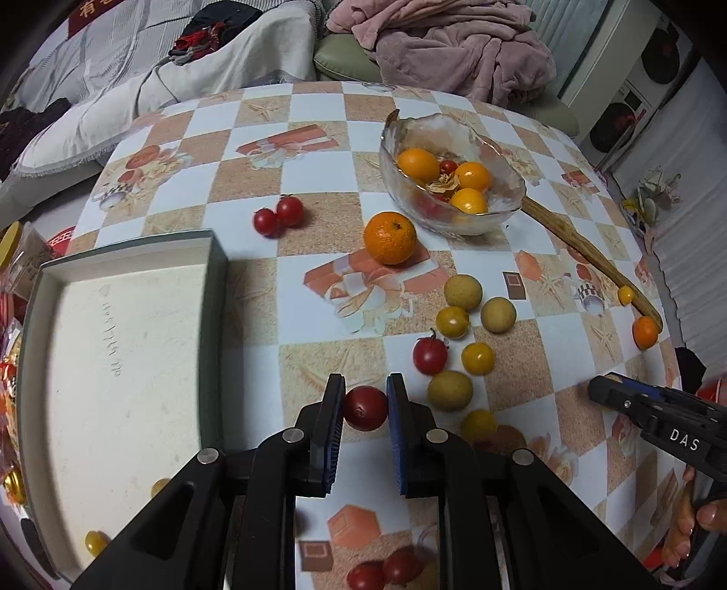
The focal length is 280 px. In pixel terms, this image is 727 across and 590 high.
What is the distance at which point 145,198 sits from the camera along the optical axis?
196mm

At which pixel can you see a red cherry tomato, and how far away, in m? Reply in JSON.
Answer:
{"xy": [365, 407], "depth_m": 0.110}

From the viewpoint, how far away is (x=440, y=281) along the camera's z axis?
7.91 inches

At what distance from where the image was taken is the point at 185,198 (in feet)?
0.66

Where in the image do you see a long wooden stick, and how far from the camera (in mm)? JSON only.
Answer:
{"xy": [586, 254], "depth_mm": 238}

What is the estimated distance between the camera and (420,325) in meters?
0.19

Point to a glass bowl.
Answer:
(509, 182)

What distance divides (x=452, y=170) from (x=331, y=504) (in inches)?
10.94

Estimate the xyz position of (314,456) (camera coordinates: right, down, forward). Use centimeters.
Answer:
(-1.5, 4.3, 7.3)

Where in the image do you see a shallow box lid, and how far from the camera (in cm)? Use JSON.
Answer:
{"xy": [218, 272], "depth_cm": 16.4}

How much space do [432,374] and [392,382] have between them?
58 millimetres

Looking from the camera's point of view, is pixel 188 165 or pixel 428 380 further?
pixel 188 165

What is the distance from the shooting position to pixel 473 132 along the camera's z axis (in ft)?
0.70

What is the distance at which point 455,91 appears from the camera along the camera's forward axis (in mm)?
562

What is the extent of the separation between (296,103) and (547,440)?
42.8 cm

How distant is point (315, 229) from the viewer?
20.4 centimetres

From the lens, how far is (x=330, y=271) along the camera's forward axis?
7.53 inches

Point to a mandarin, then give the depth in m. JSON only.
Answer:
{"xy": [390, 238], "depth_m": 0.176}

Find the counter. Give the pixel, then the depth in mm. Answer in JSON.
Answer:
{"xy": [318, 191], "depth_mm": 219}

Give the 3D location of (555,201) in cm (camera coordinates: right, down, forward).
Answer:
(23.9, -13.7, 27.5)

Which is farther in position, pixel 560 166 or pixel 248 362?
pixel 560 166

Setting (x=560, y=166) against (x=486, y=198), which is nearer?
(x=486, y=198)

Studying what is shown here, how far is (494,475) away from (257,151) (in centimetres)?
30.3
